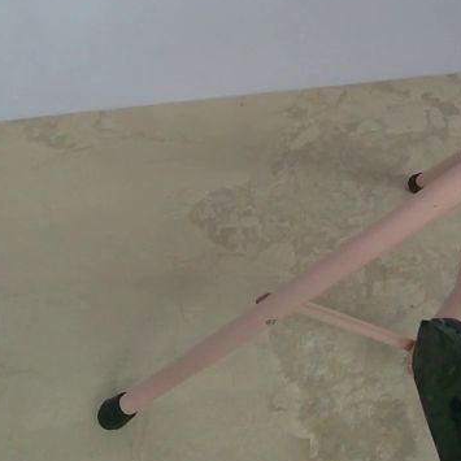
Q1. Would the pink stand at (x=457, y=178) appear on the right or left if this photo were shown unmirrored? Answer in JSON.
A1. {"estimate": "right"}

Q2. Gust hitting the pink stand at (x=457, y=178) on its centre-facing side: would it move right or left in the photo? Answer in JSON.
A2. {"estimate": "right"}

